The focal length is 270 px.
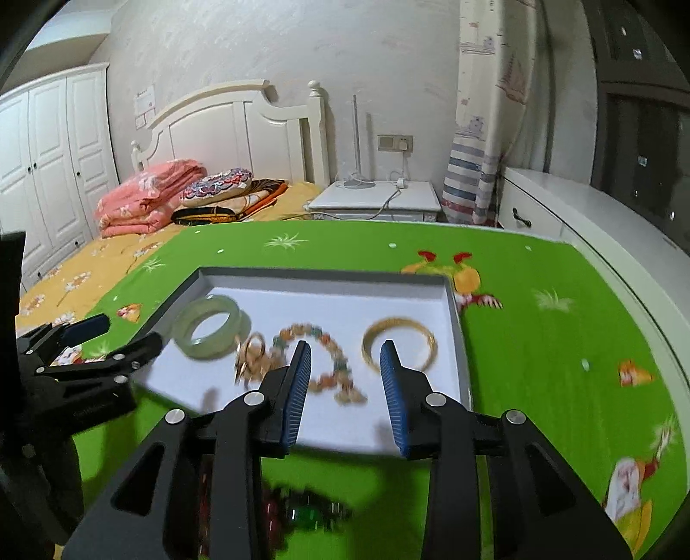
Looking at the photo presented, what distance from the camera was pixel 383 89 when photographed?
102.2 cm

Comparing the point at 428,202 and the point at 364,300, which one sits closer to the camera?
the point at 364,300

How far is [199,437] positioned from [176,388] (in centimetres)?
16.9

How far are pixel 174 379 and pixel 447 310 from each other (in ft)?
0.847

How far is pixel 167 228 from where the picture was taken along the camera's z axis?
3.585 ft

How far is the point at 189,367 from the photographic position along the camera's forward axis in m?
0.207

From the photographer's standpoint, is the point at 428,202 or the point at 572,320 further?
the point at 428,202

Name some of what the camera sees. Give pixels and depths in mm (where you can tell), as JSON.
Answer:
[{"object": "green cloth", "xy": [539, 336], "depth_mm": 206}, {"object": "tray", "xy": [458, 345], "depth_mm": 184}, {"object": "gold bangle", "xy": [399, 345]}, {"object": "green bangle", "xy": [211, 328]}, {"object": "bead bracelet", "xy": [321, 362]}]

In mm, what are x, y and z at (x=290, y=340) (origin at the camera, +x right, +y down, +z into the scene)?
(-50, 49, 228)

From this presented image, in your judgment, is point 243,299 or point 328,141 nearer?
point 243,299

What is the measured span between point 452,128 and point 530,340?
4.044 feet

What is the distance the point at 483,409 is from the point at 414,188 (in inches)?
44.53

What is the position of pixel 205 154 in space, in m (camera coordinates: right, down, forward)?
(-0.867, -0.800, 1.331)

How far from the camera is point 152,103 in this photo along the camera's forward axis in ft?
3.847

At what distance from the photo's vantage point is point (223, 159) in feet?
4.399

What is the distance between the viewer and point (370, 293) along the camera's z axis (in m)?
0.269

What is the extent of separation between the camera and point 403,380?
0.089 m

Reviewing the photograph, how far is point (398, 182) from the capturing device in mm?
1134
